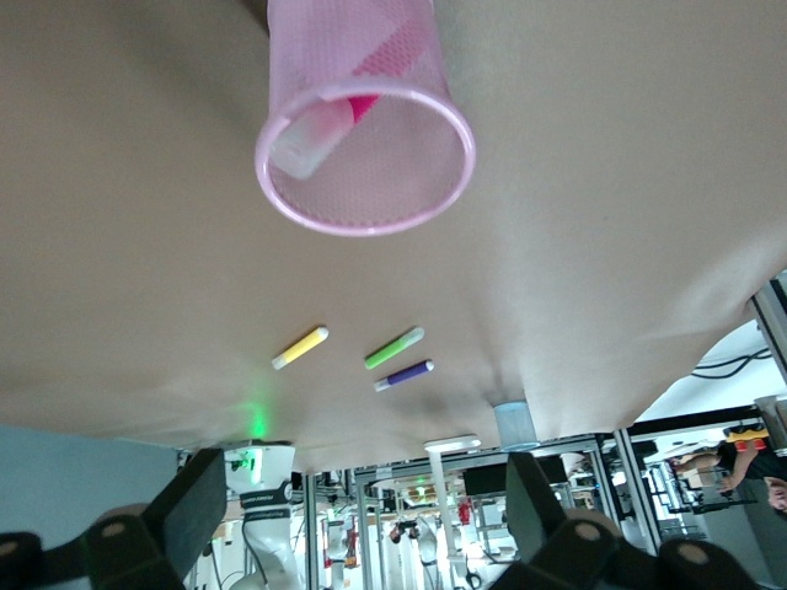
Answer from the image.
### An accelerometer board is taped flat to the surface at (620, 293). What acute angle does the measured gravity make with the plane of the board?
90°.

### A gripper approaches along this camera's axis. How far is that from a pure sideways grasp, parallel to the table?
26°.

